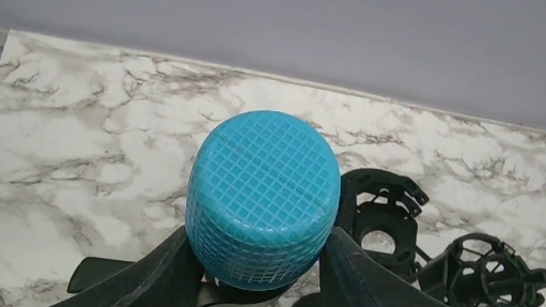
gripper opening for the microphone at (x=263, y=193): 3.9 centimeters
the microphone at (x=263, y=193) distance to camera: 10.5 centimeters
